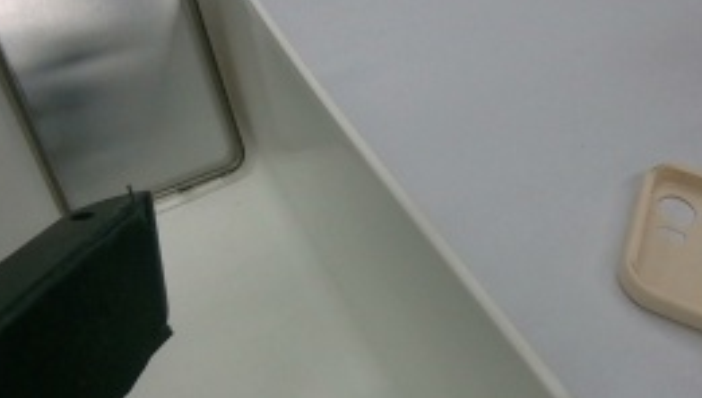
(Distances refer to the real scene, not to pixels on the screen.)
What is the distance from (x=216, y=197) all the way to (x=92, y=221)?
188 mm

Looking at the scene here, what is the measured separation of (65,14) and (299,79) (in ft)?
0.37

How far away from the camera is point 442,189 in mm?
271

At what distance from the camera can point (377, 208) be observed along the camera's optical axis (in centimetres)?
15.7

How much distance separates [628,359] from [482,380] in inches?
4.15

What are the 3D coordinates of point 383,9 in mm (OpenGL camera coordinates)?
(22, 126, -382)

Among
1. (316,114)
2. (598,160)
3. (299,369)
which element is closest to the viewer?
(316,114)

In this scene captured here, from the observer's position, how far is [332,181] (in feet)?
0.61

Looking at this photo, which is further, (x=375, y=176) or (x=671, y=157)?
(x=671, y=157)

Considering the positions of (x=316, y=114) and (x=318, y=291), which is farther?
(x=318, y=291)

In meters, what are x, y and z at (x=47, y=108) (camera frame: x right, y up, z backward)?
(-0.119, 0.036, -0.237)

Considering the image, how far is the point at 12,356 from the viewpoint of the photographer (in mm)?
62

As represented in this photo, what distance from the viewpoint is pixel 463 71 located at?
0.34 metres

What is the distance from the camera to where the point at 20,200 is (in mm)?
192

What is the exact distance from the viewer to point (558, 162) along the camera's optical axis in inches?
11.09

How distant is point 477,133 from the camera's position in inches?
11.73

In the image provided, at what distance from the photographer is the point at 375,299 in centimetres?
18.8

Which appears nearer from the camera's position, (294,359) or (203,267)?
(294,359)

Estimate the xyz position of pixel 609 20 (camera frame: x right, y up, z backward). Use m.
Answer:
(0.174, 0.120, -0.374)

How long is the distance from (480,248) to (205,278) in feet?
0.37

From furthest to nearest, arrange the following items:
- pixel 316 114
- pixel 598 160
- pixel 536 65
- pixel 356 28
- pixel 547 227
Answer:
pixel 356 28, pixel 536 65, pixel 598 160, pixel 547 227, pixel 316 114

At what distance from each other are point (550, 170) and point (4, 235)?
0.731 feet

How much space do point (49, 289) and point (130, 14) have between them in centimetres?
20.3
